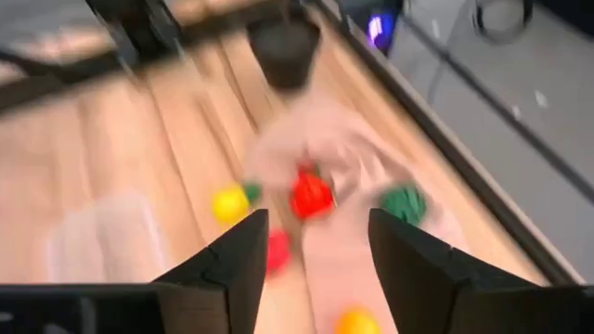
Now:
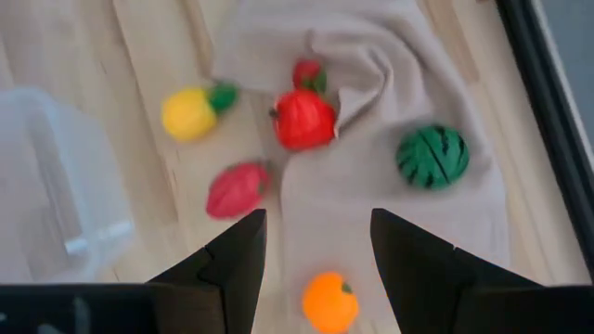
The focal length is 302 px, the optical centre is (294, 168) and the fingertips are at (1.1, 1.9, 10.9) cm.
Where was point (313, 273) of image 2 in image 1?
[339, 312]
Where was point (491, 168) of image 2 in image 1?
[444, 210]
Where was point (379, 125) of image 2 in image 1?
[362, 194]
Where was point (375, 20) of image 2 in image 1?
[344, 130]
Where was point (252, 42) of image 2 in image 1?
[269, 154]
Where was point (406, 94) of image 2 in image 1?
[373, 172]
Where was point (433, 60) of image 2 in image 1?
[384, 150]
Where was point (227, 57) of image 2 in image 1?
[253, 166]
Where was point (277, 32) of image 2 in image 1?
[285, 146]
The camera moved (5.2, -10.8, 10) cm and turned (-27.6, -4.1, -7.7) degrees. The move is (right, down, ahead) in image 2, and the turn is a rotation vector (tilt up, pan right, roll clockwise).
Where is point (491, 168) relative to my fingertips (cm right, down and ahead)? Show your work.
In image 1: (444, 210)
Lens distortion: small
Without the rotation = (444, 210) rotated by (27.6, 4.1, 7.7) degrees = (481, 83)
Disparity in y = 83 − 168 = -85 px
Pixels from centre = 83 − 168 = -85 px
Depth = (focal length × move down − pixels from centre × move ahead) / disparity = (302 × (-10.8) − (-85) × 10) / (-85) = (-3261.6 − (-850)) / (-85) = -2411.6 / (-85) = 28.4 cm
Right of the camera ≈ 18.8 cm
Down from the camera ≈ -0.1 cm
From the fingertips = (right, down, depth) − fingertips = (18.8, -0.1, 28.4) − (1.1, 1.9, 10.9) = (17.7, -2.0, 17.5) cm
Between the fingers? no
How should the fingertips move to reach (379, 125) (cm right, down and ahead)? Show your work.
In image 1: (362, 194)
Lens distortion: small
Without the rotation = (362, 194) rotated by (27.6, 4.1, 7.7) degrees = (397, 53)
Disparity in y = 53 − 125 = -72 px
Pixels from centre = 53 − 168 = -115 px
Depth = (focal length × move down − pixels from centre × move ahead) / disparity = (302 × (-10.8) − (-115) × 10) / (-72) = (-3261.6 − (-1150)) / (-72) = -2111.6 / (-72) = 29.3 cm
Right of the camera = (x − centre x) × depth / focal length = (379 − 294) × 29.3 / 302 = 8.2 cm
Down from the camera = (y − centre y) × depth / focal length = (125 − 168) × 29.3 / 302 = -4.2 cm
From the fingertips = (right, down, depth) − fingertips = (8.2, -4.2, 29.3) − (1.1, 1.9, 10.9) = (7.1, -6.1, 18.4) cm
Between the fingers? no
